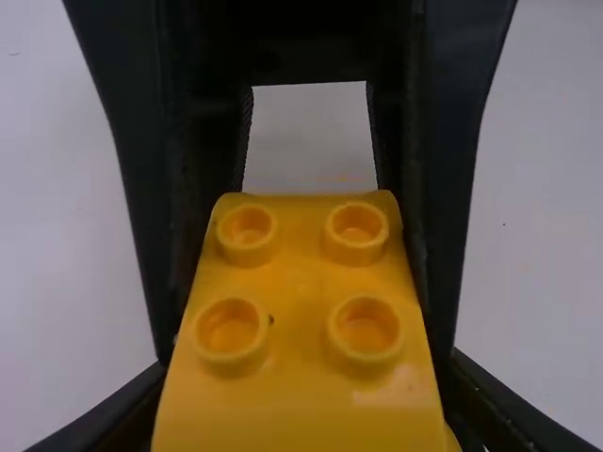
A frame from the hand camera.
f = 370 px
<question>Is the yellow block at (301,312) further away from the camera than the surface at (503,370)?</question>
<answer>Nope.</answer>
